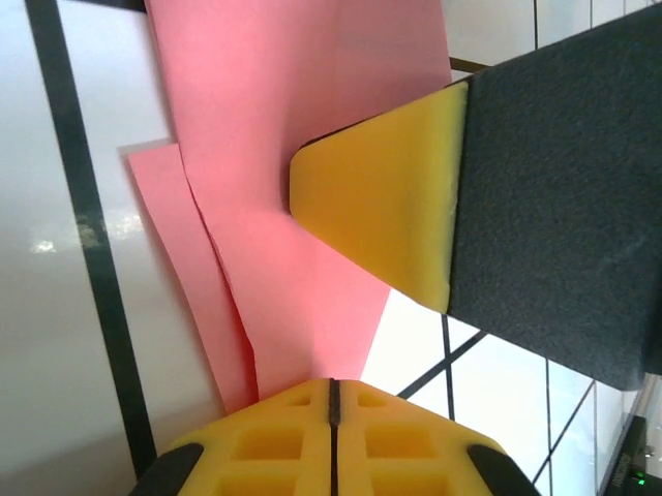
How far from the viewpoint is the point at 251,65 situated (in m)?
0.082

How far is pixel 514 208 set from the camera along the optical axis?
0.192ft

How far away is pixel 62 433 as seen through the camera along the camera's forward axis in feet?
0.201

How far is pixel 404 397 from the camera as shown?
0.125 metres

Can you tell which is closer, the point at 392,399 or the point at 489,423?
the point at 392,399

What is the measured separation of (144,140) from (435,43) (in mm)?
100

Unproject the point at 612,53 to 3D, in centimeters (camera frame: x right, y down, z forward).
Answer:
(3.5, -2.5, 5.0)

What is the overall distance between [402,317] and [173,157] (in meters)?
0.080

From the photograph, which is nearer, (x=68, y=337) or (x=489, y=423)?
(x=68, y=337)

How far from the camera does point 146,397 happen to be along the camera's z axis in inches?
2.76

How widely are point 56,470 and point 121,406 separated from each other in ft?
0.038

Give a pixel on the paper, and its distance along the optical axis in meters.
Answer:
(280, 155), 0.087 meters

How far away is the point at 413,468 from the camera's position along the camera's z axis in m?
0.057

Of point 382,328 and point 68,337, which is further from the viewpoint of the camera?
point 382,328

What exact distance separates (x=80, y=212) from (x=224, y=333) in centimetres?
3.3

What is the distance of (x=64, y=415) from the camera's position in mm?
61

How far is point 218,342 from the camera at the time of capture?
3.10 inches

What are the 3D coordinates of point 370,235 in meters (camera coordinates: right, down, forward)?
(0.007, -0.003, 0.071)
